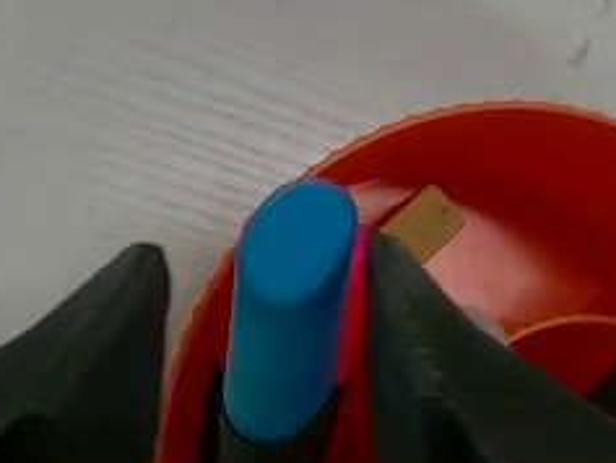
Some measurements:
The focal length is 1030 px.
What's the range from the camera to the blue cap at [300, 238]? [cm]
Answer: 17.6 cm
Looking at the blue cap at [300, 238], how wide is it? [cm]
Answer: 1.8 cm
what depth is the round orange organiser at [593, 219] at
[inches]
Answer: 9.6 in
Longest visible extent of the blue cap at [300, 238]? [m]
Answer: 0.045 m
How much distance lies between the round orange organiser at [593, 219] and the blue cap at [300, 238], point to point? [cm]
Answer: 9.7 cm
